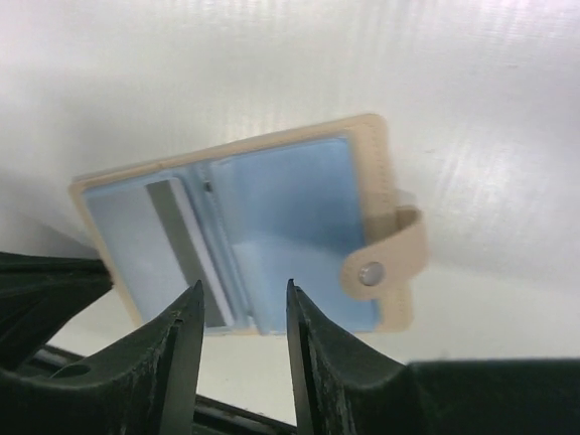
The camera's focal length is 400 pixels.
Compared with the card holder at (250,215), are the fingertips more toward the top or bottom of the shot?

bottom

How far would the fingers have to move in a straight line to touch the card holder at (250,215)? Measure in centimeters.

5.2 cm

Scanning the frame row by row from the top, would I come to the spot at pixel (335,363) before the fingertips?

no

